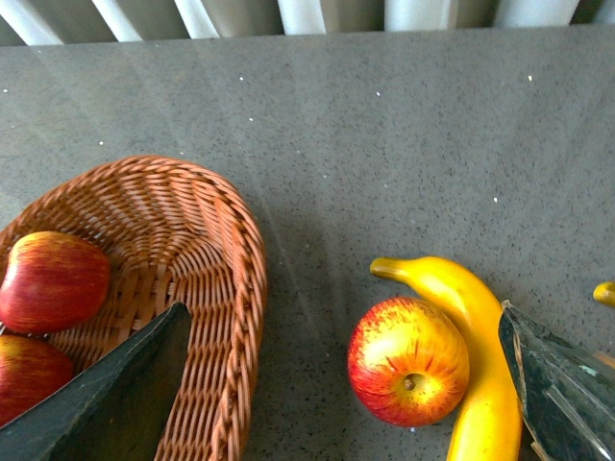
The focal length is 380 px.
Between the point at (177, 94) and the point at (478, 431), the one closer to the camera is the point at (478, 431).
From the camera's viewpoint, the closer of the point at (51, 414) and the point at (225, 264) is the point at (51, 414).
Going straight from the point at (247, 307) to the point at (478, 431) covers 15.2 centimeters.
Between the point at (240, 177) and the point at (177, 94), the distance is 17.3 centimeters.
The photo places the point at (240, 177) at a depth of 39.0 centimeters.
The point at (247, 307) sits 23.6 centimeters from the camera.
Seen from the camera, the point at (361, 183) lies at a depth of 36.4 centimeters.
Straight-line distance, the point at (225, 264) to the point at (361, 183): 14.7 centimeters.
